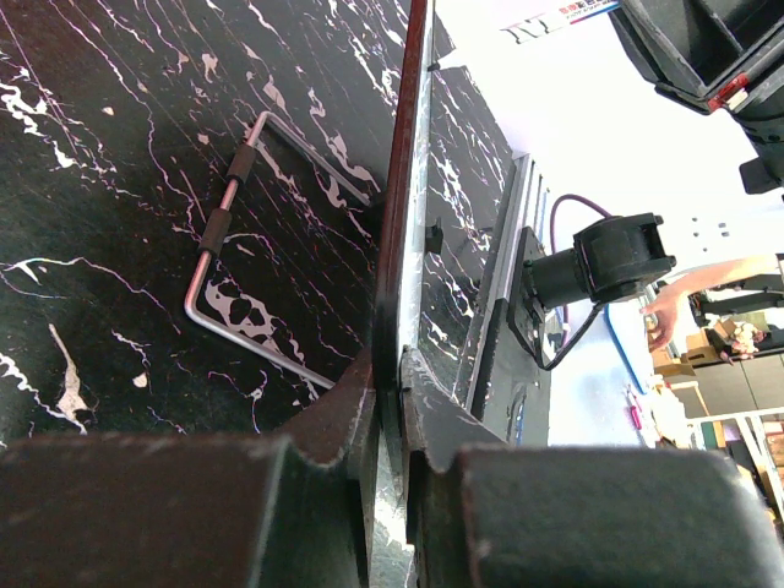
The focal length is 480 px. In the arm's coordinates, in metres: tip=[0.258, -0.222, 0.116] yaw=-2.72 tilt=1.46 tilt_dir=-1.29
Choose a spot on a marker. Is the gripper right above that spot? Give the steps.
Marker: at (537, 27)
Going straight down, the gripper lands at: (199, 420)
Offset right in the picture ~ 0.042 m
Offset up in the picture ~ 0.174 m
Picture right, in the arm's axes = (cos(yaw), sin(yaw)) = (cos(-2.72), sin(-2.72)) = (-0.912, -0.409)
Picture up, in the arm's axes = (-sin(yaw), cos(yaw)) = (0.409, -0.912)
Move = offset right * picture right + offset up * picture up = 0.042 * (-0.912, -0.409) + 0.174 * (0.409, -0.912) = (0.033, -0.176) m
Goal = tip + move = (0.258, -0.222) + (0.033, -0.176) = (0.291, -0.398) m
Distance to move = sqrt(0.033**2 + (-0.176)**2) = 0.179 m
Lined up (within 0.02 m)? 0.179 >= 0.02, so no
